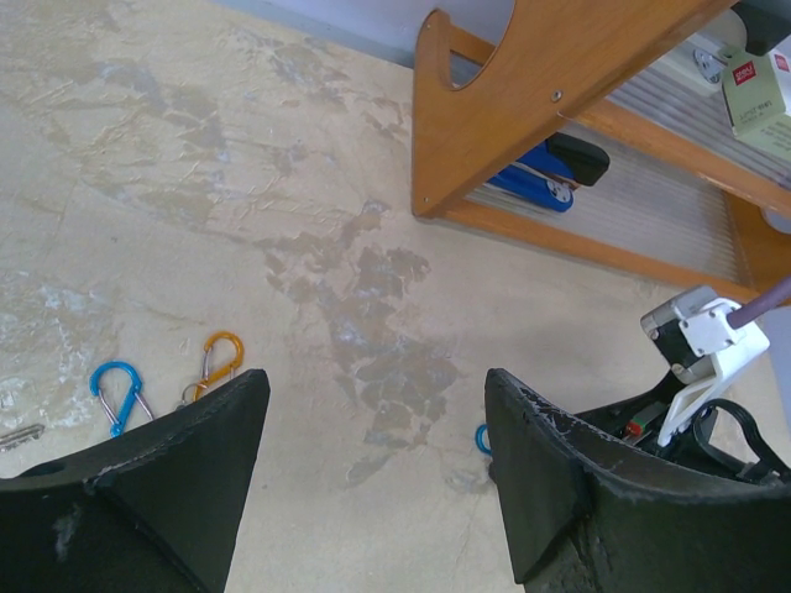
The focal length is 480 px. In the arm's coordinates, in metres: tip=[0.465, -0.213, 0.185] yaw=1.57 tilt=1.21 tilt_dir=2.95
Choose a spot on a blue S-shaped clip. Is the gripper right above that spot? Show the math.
Blue S-shaped clip: at (136, 389)
Spot straight below the gripper: (255, 423)
Gap right in the image ≈ -0.066 m
Gap up in the image ≈ 0.014 m
Image right, in the arm's axes = (cos(yaw), sin(yaw)) = (cos(1.57), sin(1.57)) = (0.001, 1.000)
Image up, in the arm's axes = (-sin(yaw), cos(yaw)) = (-1.000, 0.001)
Move = gap right · image right + gap up · image up = -0.066 · (0.001, 1.000) + 0.014 · (-1.000, 0.001) = (-0.014, -0.066) m
Target = tip + move = (0.465, -0.213) + (-0.014, -0.066) = (0.451, -0.279) m
Length of the move = √((-0.014)² + (-0.066)²) = 0.067 m
Lined up (within 0.02 m)? 0.067 ≥ 0.02, so no
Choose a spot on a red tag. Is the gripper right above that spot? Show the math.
Red tag: at (743, 73)
Spot straight below the gripper: (255, 423)
Gap right in the image ≈ 0.277 m
Gap up in the image ≈ 0.238 m
Image right, in the arm's axes = (cos(yaw), sin(yaw)) = (cos(1.57), sin(1.57)) = (0.001, 1.000)
Image up, in the arm's axes = (-sin(yaw), cos(yaw)) = (-1.000, 0.001)
Move = gap right · image right + gap up · image up = 0.277 · (0.001, 1.000) + 0.238 · (-1.000, 0.001) = (-0.238, 0.277) m
Target = tip + move = (0.465, -0.213) + (-0.238, 0.277) = (0.227, 0.064) m
Length of the move = √((-0.238)² + 0.277²) = 0.365 m
Lined up (within 0.02 m)? 0.365 ≥ 0.02, so no
